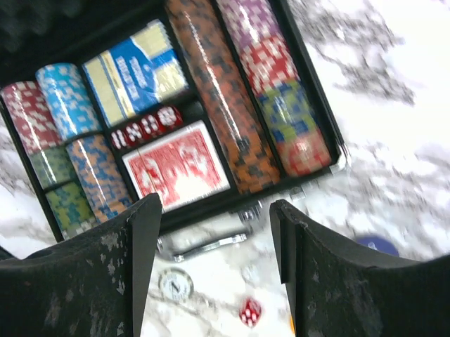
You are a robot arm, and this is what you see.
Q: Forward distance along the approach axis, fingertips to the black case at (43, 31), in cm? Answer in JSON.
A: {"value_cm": 17.8}
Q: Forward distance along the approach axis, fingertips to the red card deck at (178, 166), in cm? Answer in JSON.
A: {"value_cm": 9.0}
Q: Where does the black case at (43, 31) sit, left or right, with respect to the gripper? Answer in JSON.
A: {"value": "left"}
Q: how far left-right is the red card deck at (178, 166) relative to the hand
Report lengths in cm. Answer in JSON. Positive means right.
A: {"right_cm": -3.9}
